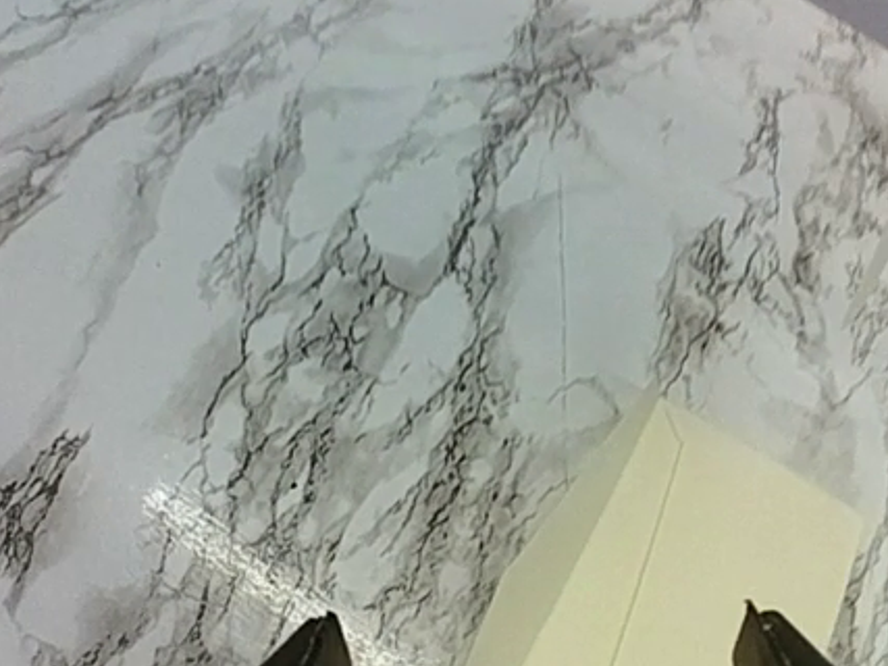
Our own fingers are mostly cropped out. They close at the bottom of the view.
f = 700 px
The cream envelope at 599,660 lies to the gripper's right.
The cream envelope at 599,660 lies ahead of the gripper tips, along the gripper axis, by 8.6 centimeters.
